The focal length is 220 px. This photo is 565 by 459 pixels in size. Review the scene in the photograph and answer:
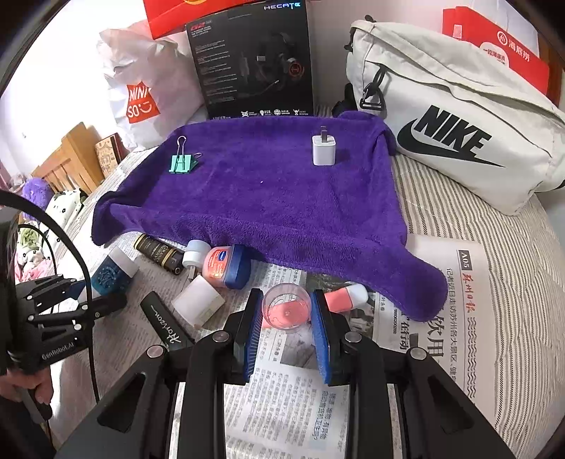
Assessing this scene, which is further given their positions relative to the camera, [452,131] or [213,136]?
[213,136]

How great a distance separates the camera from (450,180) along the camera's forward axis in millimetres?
223

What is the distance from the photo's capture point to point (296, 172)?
0.796 feet

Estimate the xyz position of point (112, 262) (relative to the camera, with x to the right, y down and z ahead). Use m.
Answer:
(-0.170, 0.022, 0.160)

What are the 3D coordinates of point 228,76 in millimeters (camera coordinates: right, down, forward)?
(-103, -288, 292)

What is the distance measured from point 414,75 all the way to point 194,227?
300mm

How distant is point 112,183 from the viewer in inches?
12.69

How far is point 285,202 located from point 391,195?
4.00 inches

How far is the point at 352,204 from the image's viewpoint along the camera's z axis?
202 millimetres

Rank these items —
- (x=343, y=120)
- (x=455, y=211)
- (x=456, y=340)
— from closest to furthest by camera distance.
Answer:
(x=456, y=340), (x=455, y=211), (x=343, y=120)

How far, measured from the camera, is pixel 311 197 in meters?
0.214

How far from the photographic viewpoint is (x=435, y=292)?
0.391 ft

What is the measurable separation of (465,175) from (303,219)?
0.714 ft

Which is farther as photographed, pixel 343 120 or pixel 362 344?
pixel 343 120

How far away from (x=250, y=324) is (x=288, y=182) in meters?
0.179

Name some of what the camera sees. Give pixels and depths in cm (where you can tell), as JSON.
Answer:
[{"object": "white charger plug", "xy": [323, 150], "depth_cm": 23.1}, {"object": "green binder clip", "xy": [182, 164], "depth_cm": 27.1}, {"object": "small clear cup", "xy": [287, 307]}, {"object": "pink tube", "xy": [348, 296], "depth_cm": 14.3}]

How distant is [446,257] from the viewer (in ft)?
0.506

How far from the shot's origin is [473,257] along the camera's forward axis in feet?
0.479
